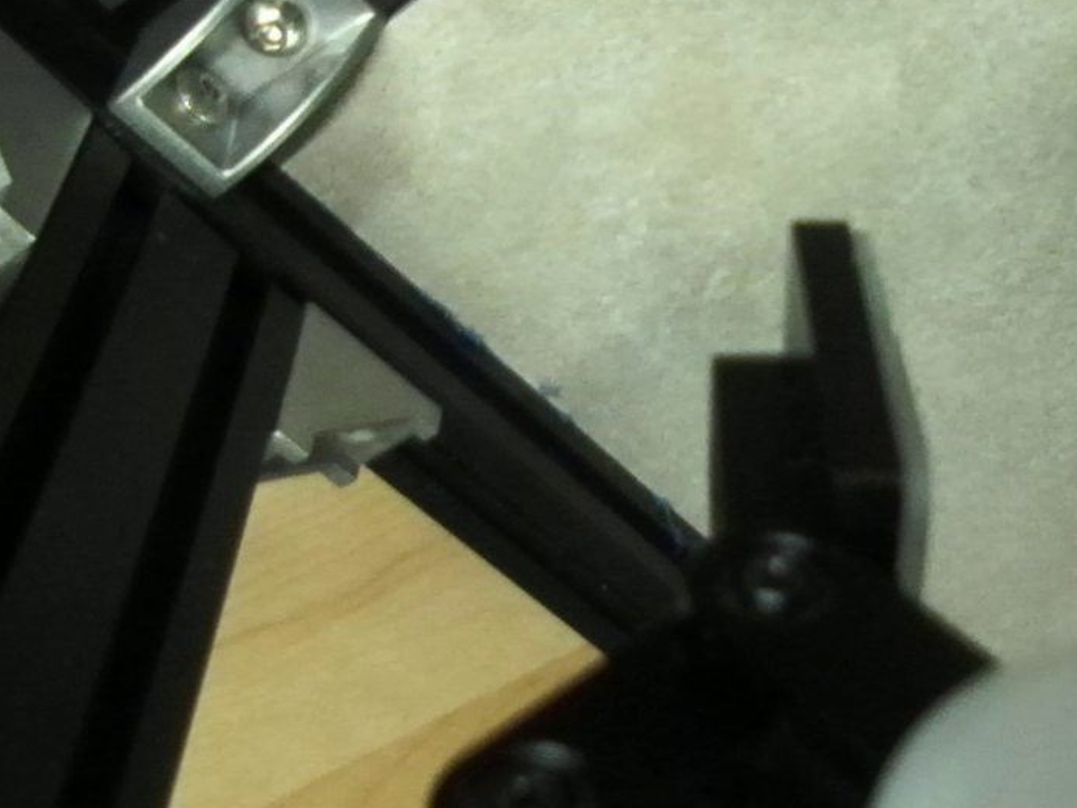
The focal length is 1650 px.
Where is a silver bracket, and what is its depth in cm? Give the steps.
Location: (248, 56)
Edges: (184, 2), (307, 124)
Size in pixels = √((307 - 184)² + (124 - 2)²) = 173 px
Physical size ≈ 2.3 cm
Distance from the camera = focal length · physical size / size in pixels = 1650 · 2.3 / 173 = 21.9 cm
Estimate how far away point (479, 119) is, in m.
0.242
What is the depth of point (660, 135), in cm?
24.4
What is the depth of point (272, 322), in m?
0.227
